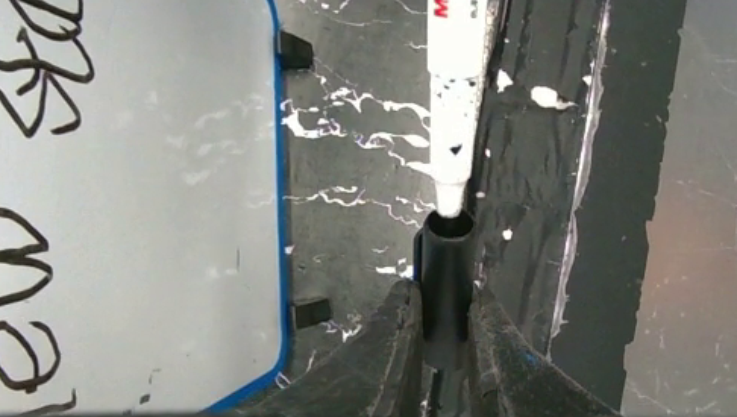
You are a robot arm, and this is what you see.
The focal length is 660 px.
point 14,308 distance from viewpoint	19.5 cm
point 586,411 depth from viewpoint	7.5 cm
more distant of point 144,163 / point 554,296	point 554,296
